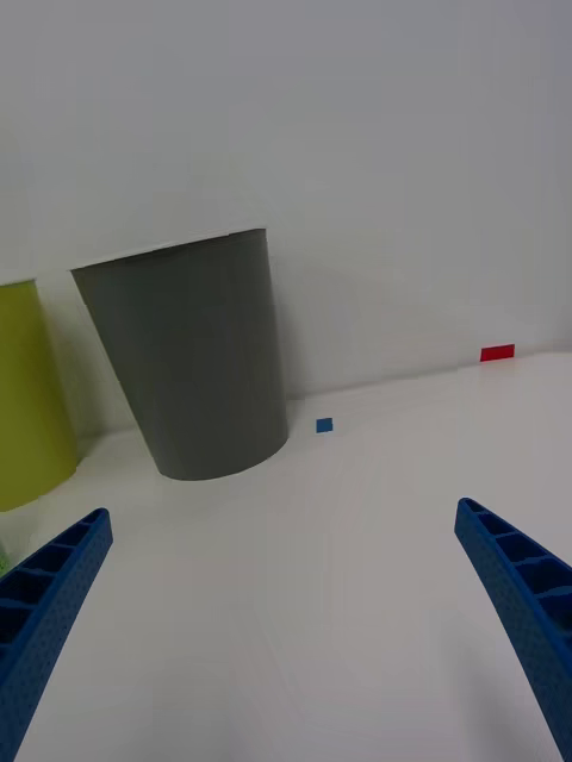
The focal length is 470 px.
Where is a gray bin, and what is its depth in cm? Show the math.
Pixel: (197, 353)
Edge pixels: (168, 249), (220, 475)
Size in pixels = √((220 - 168)² + (475 - 249)²) = 232 px
Actual size ≈ 22.4 cm
Distance = focal length · actual size / size in pixels = 470 · 22.4 / 232 = 45.4 cm
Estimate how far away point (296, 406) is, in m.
0.620
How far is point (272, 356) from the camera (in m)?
0.487
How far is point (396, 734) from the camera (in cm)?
21.0
